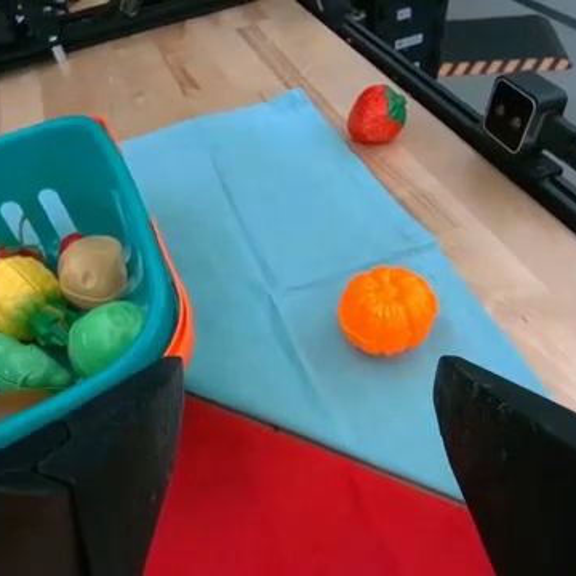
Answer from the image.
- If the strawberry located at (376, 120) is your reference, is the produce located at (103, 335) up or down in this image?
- Down
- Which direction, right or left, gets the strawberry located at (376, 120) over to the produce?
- Left
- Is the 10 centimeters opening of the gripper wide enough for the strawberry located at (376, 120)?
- Yes
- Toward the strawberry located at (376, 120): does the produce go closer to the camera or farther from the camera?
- Farther
